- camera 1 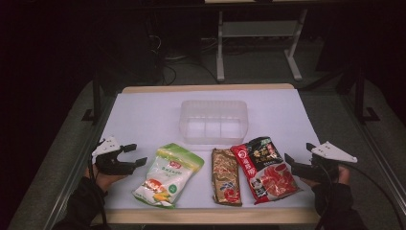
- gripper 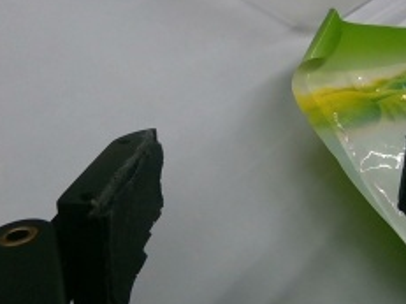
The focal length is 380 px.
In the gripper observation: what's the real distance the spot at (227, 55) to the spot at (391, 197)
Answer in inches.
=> 5.2 inches.
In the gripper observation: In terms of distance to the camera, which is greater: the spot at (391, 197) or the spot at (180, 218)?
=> The spot at (180, 218).
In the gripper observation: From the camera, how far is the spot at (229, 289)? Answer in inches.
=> 5.8 inches.
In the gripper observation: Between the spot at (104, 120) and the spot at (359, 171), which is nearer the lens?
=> The spot at (359, 171).
